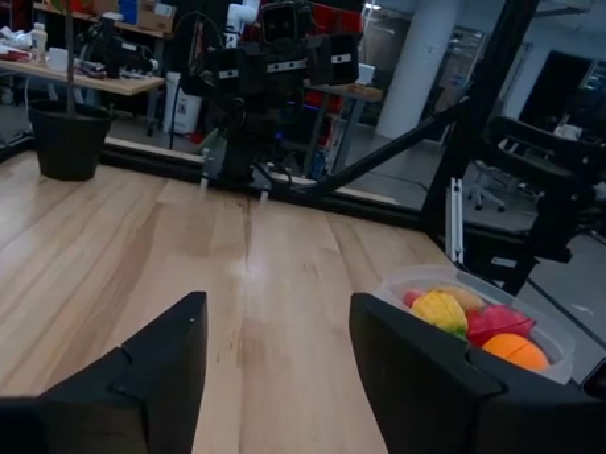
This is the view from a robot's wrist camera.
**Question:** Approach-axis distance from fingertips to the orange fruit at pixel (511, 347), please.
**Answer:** 9.2 in or so.

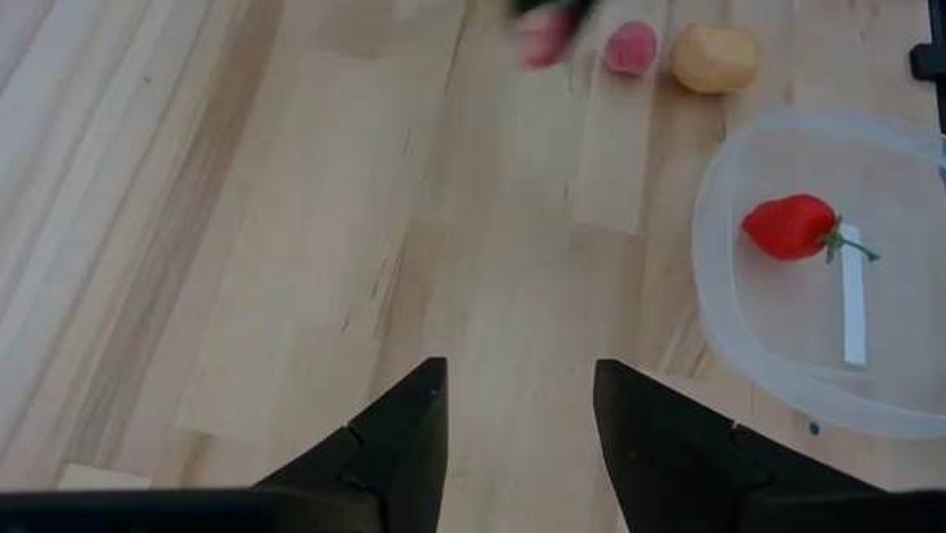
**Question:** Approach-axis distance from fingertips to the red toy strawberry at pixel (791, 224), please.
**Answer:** 7.5 in or so.

